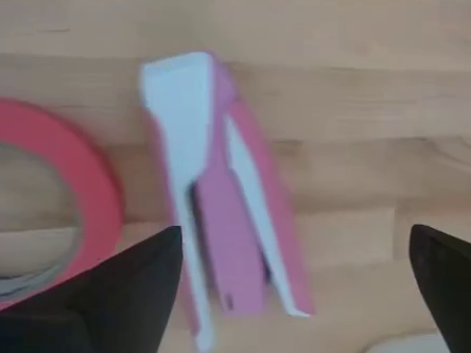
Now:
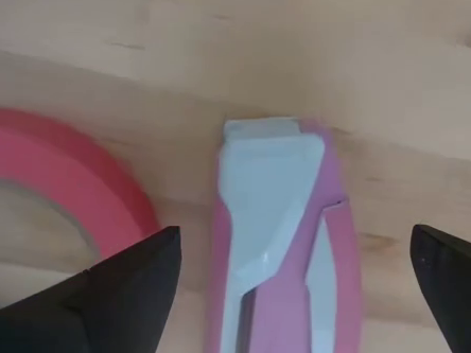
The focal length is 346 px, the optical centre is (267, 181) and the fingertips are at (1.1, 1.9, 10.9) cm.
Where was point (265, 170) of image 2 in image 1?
[174, 83]
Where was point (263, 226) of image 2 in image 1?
[185, 126]
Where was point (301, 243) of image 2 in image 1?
[217, 136]
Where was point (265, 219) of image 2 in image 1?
[185, 121]
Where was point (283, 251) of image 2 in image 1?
[205, 144]
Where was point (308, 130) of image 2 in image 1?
[197, 53]
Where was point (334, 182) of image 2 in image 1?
[226, 86]
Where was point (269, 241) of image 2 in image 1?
[193, 136]
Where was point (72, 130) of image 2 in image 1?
[30, 103]
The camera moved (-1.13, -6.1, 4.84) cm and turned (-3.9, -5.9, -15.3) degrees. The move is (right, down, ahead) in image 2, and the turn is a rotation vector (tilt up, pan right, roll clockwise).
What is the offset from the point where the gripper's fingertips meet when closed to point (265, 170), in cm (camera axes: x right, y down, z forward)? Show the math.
Same point in image 1: (174, 83)
Lens distortion: small
With the camera's turn undone = (174, 83) rotated by (3.9, 5.9, 15.3) degrees = (241, 43)
Shift in y = 43 - 170 = -127 px
Pixels from centre = 43 - 181 = -138 px
Depth = (focal length * move down - pixels from centre * move ahead) / shift = (346 * (-6.1) - (-138) * 4.84) / (-127) = (-2110.6 - (-667.92)) / (-127) = -1442.68 / (-127) = 11.4 cm
Right of the camera = (x - centre x) * depth / focal length = (265 - 267) * 11.4 / 346 = -0.1 cm
Down from the camera = (y - centre y) * depth / focal length = (170 - 181) * 11.4 / 346 = -0.4 cm
Offset = (right, down, depth) - fingertips = (-0.1, -0.4, 11.4) - (1.1, 1.9, 10.9) = (-1.2, -2.3, 0.5) cm
Is that point where the fingertips would close? no
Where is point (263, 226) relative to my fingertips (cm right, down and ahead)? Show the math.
Same point in image 1: (185, 126)
Lens distortion: small
With the camera's turn undone = (185, 126) rotated by (3.9, 5.9, 15.3) degrees = (241, 88)
Shift in y = 88 - 226 = -138 px
Pixels from centre = 88 - 181 = -93 px
Depth = (focal length * move down - pixels from centre * move ahead) / shift = (346 * (-6.1) - (-93) * 4.84) / (-138) = (-2110.6 - (-450.12)) / (-138) = -1660.48 / (-138) = 12.0 cm
Right of the camera = (x - centre x) * depth / focal length = (263 - 267) * 12.0 / 346 = -0.1 cm
Down from the camera = (y - centre y) * depth / focal length = (226 - 181) * 12.0 / 346 = 1.6 cm
Offset = (right, down, depth) - fingertips = (-0.1, 1.6, 12.0) - (1.1, 1.9, 10.9) = (-1.2, -0.3, 1.1) cm
Is that point where the fingertips would close? maybe
